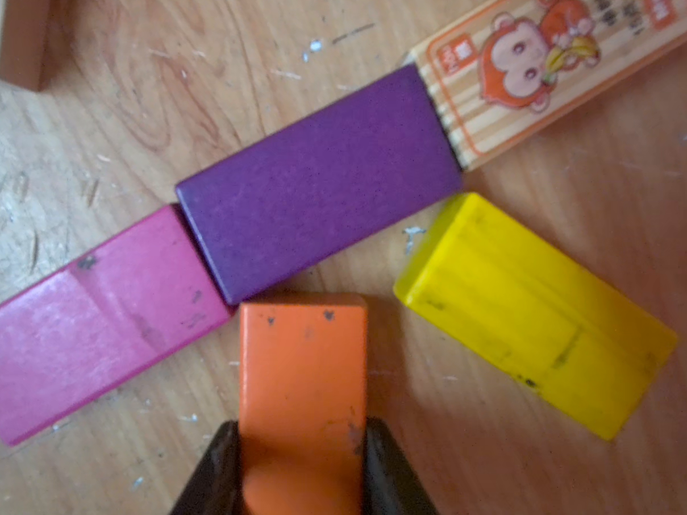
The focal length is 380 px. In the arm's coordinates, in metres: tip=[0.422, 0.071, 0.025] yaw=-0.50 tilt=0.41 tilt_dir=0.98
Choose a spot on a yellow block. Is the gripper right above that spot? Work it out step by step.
Yellow block: at (486, 279)
Going straight down, the gripper lands at: (305, 442)
Gap right in the picture ≈ 0.041 m
Gap up in the picture ≈ 0.040 m
Picture right, in the arm's axes = (cos(yaw), sin(yaw)) = (cos(-0.50), sin(-0.50)) = (0.878, -0.479)
Picture up, in the arm's axes = (-sin(yaw), cos(yaw)) = (0.479, 0.878)
Move = gap right · picture right + gap up · picture up = 0.041 · (0.878, -0.479) + 0.040 · (0.479, 0.878) = (0.055, 0.015) m
New position = tip + move = (0.422, 0.071) + (0.055, 0.015) = (0.477, 0.086) m
Distance to move = √(0.055² + 0.015²) = 0.057 m
Lined up (within 0.02 m)? 0.057 ≥ 0.02, so no
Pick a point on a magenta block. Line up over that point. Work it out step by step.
Magenta block: at (130, 302)
Going straight down, the gripper lands at: (305, 442)
Gap right in the picture ≈ -0.041 m
Gap up in the picture ≈ 0.033 m
Picture right, in the arm's axes = (cos(yaw), sin(yaw)) = (cos(-0.50), sin(-0.50)) = (0.878, -0.479)
Picture up, in the arm's axes = (-sin(yaw), cos(yaw)) = (0.479, 0.878)
Move = gap right · picture right + gap up · picture up = -0.041 · (0.878, -0.479) + 0.033 · (0.479, 0.878) = (-0.020, 0.049) m
New position = tip + move = (0.422, 0.071) + (-0.020, 0.049) = (0.402, 0.120) m
Distance to move = √((-0.020)² + 0.049²) = 0.053 m
Already lined up (within 0.02 m)? 0.053 ≥ 0.02, so no
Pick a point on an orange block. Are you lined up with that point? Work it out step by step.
Orange block: at (304, 333)
Going straight down, the gripper lands at: (305, 442)
Gap right in the picture ≈ -0.001 m
Gap up in the picture ≈ 0.029 m
Picture right, in the arm's axes = (cos(yaw), sin(yaw)) = (cos(-0.50), sin(-0.50)) = (0.878, -0.479)
Picture up, in the arm's axes = (-sin(yaw), cos(yaw)) = (0.479, 0.878)
Move = gap right · picture right + gap up · picture up = -0.001 · (0.878, -0.479) + 0.029 · (0.479, 0.878) = (0.013, 0.026) m
New position = tip + move = (0.422, 0.071) + (0.013, 0.026) = (0.435, 0.097) m
Distance to move = √(0.013² + 0.026²) = 0.029 m
Lined up (within 0.02 m)? 0.029 ≥ 0.02, so no
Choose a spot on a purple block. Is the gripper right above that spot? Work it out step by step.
Purple block: at (357, 165)
Going straight down, the gripper lands at: (305, 442)
Gap right in the picture ≈ 0.011 m
Gap up in the picture ≈ 0.064 m
Picture right, in the arm's axes = (cos(yaw), sin(yaw)) = (cos(-0.50), sin(-0.50)) = (0.878, -0.479)
Picture up, in the arm's axes = (-sin(yaw), cos(yaw)) = (0.479, 0.878)
Move = gap right · picture right + gap up · picture up = 0.011 · (0.878, -0.479) + 0.064 · (0.479, 0.878) = (0.040, 0.051) m
New position = tip + move = (0.422, 0.071) + (0.040, 0.051) = (0.462, 0.122) m
Distance to move = √(0.040² + 0.051²) = 0.065 m
Lined up (within 0.02 m)? 0.065 ≥ 0.02, so no
